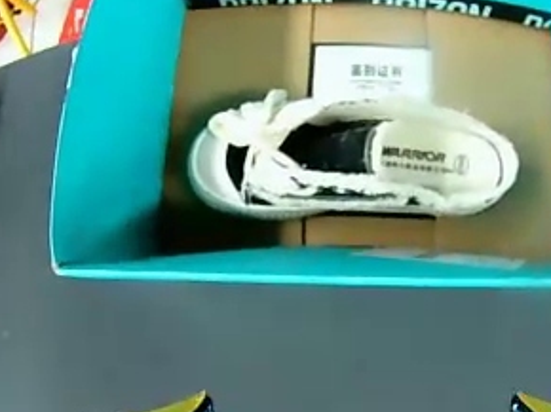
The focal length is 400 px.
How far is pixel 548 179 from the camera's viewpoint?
30.5 centimetres

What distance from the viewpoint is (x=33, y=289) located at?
412 millimetres

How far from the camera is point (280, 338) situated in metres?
0.344

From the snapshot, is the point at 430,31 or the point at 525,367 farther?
the point at 430,31

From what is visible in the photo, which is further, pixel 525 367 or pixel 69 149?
pixel 525 367

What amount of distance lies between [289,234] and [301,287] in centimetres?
4.7

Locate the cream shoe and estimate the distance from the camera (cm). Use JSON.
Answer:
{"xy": [354, 158], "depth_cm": 26.8}

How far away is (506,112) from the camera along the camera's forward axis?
32.2cm

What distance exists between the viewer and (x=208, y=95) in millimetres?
383

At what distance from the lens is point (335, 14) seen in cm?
36.9

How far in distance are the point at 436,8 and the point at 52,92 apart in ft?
1.479

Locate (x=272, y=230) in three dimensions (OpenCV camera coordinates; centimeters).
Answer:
(-0.3, 2.2, 35.5)

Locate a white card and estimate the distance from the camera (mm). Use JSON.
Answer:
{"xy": [371, 71], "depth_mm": 356}

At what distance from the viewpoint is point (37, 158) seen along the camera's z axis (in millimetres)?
434

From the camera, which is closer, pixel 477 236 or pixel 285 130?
pixel 285 130

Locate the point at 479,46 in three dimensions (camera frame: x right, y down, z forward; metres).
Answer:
(0.188, -0.164, 0.335)

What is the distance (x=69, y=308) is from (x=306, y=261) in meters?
0.302

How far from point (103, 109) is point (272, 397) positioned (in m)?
0.284

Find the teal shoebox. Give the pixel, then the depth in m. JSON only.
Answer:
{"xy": [116, 99], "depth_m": 0.295}

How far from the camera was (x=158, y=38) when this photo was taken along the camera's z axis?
35.1 cm
